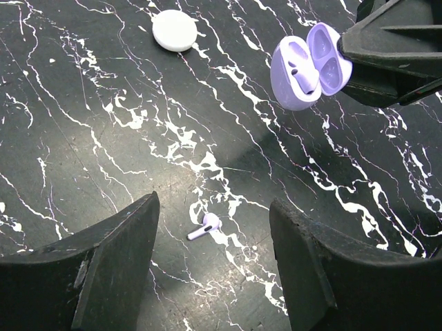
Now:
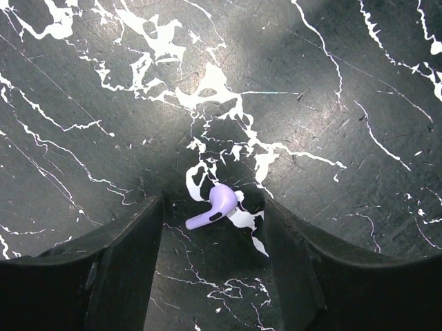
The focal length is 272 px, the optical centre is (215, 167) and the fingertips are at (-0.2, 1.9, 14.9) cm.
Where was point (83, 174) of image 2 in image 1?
[129, 199]
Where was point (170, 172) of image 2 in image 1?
[181, 204]
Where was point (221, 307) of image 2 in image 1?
[203, 303]
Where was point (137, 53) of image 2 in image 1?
[172, 141]
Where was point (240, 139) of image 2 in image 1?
[221, 191]
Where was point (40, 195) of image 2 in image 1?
[97, 209]
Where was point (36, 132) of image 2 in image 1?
[107, 171]
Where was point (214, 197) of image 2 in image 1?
[207, 218]
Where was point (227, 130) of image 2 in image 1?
[214, 185]
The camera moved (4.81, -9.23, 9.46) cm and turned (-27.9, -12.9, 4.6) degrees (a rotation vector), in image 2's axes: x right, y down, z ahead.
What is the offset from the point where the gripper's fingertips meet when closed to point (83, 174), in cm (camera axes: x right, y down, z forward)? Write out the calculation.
Same point in image 1: (129, 199)
Lens distortion: small
Corrected for the turn = (129, 199) rotated by (27.9, 12.9, -4.6) degrees = (188, 67)
Disparity in y = 67 - 174 = -107 px
Pixels from centre = 67 - 167 = -100 px
Depth = (focal length * move down - pixels from centre * move ahead) / disparity = (272 * (-9.23) - (-100) * 9.46) / (-107) = (-2510.56 - (-946)) / (-107) = -1564.56 / (-107) = 14.6 cm
Right of the camera = (x - centre x) * depth / focal length = (83 - 215) * 14.6 / 272 = -7.1 cm
Down from the camera = (y - centre y) * depth / focal length = (174 - 167) * 14.6 / 272 = 0.4 cm
Offset = (right, down, depth) - fingertips = (-7.1, 0.4, 14.6) - (-0.2, 1.9, 14.9) = (-6.9, -1.5, -0.3) cm
Between the fingers? no
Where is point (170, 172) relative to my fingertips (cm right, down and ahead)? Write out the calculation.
Same point in image 1: (181, 204)
Lens distortion: small
Corrected for the turn = (181, 204) rotated by (27.9, 12.9, -4.6) degrees = (241, 67)
Disparity in y = 67 - 172 = -105 px
Pixels from centre = 67 - 167 = -100 px
Depth = (focal length * move down - pixels from centre * move ahead) / disparity = (272 * (-9.23) - (-100) * 9.46) / (-105) = (-2510.56 - (-946)) / (-105) = -1564.56 / (-105) = 14.9 cm
Right of the camera = (x - centre x) * depth / focal length = (170 - 215) * 14.9 / 272 = -2.5 cm
Down from the camera = (y - centre y) * depth / focal length = (172 - 167) * 14.9 / 272 = 0.3 cm
Offset = (right, down, depth) - fingertips = (-2.5, 0.3, 14.9) - (-0.2, 1.9, 14.9) = (-2.3, -1.6, 0.0) cm
Between the fingers? maybe
